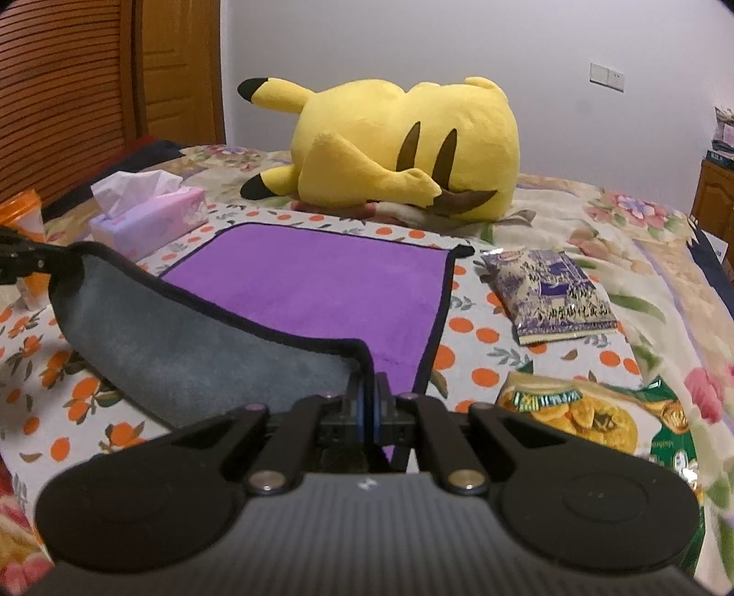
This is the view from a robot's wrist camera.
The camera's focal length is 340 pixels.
lens-to-surface at (388, 345) distance (mm) = 246
distance from camera to the surface at (147, 388) (mm) = 166
farther target (the surface at (274, 401), the surface at (96, 274)) = surface at (96, 274)
estimated depth of the surface at (208, 103) (mm) = 1494
